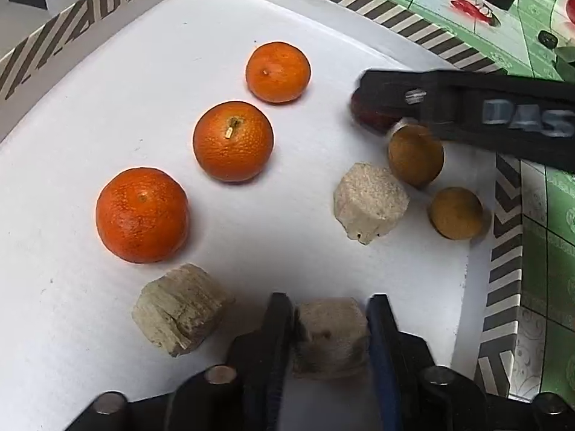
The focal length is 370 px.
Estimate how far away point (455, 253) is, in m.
0.165
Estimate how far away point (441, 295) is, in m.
0.152
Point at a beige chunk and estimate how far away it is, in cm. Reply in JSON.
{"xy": [178, 309], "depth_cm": 9.4}
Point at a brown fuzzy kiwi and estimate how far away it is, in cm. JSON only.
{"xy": [416, 157], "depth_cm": 16.3}
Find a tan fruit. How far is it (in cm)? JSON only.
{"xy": [456, 214], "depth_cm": 15.8}
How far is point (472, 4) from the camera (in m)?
0.360
